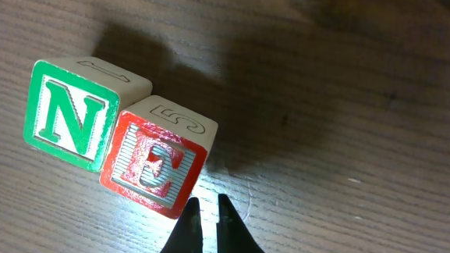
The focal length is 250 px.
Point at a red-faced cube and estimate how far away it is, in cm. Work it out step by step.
Pixel: (164, 135)
Edge pixels: (114, 134), (199, 172)
Span in the image = sqrt((199 - 114)^2 + (172 - 134)^2) = 93 px
Physical span ≈ 2.9 cm
Distance from the camera = focal length * physical span / span in the image = 250 * 2.9 / 93 = 7.8 cm
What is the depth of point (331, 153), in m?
0.100
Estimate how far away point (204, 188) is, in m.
0.113
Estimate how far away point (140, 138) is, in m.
0.078
